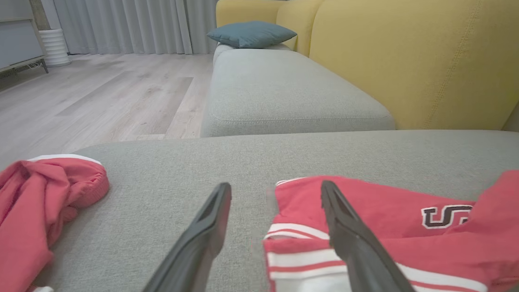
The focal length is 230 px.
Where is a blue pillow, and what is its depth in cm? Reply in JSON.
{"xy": [254, 34], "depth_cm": 150.4}
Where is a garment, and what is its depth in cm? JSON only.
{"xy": [466, 246], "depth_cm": 19.2}
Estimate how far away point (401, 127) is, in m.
0.71
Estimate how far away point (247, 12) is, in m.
2.41
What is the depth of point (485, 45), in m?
0.51
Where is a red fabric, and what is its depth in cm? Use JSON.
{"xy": [497, 250], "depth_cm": 18.6}
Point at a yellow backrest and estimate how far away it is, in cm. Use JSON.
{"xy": [439, 50], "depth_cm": 56.0}
